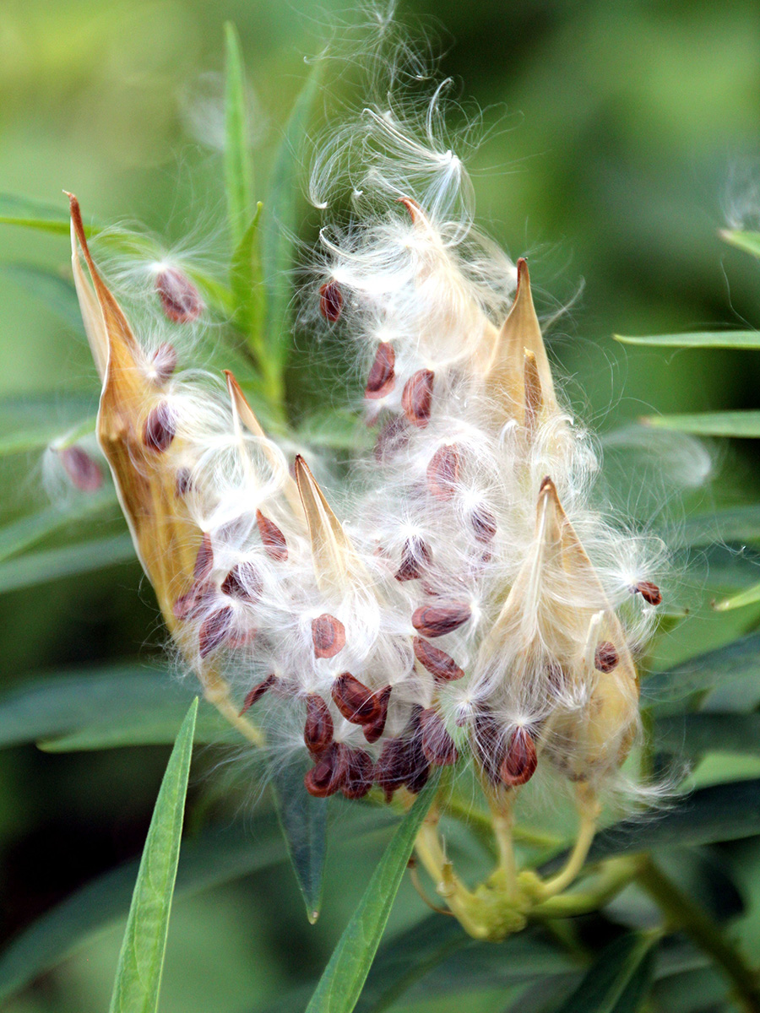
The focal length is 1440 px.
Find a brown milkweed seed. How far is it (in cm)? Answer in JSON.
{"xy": [317, 724], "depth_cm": 13.6}
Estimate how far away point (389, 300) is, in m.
0.15
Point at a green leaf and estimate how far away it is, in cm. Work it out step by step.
Location: (284, 223)
Edges: (278, 369), (314, 65)
Span in pixels = √((314 - 278)² + (369 - 65)²) = 306 px
True span ≈ 3.8 cm
Depth = focal length × true span / span in pixels = 1440 × 3.8 / 306 = 17.9 cm
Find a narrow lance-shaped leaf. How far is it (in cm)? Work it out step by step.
Location: (236, 138)
Edges: (228, 21), (238, 244)
Span in pixels = √((238 - 228)² + (244 - 21)²) = 223 px
True span ≈ 2.7 cm
Depth = focal length × true span / span in pixels = 1440 × 2.7 / 223 = 17.4 cm
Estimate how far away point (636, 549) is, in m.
0.14
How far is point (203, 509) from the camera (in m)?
0.14
